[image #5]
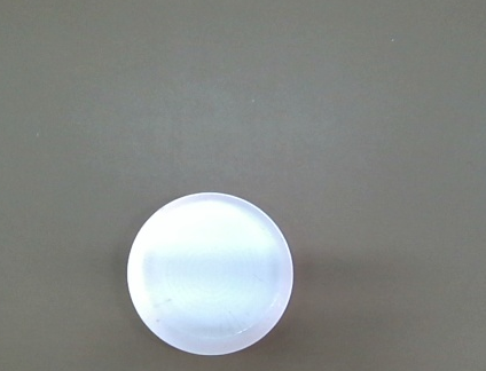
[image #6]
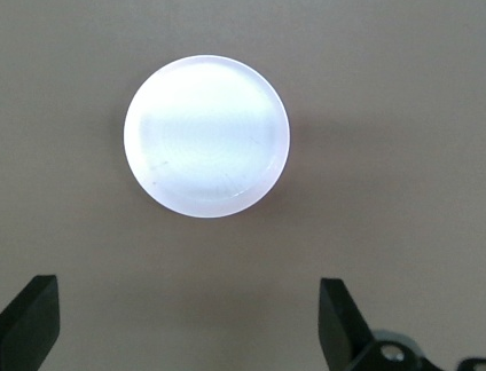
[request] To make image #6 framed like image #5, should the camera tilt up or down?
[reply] up
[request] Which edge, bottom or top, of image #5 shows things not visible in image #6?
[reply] top
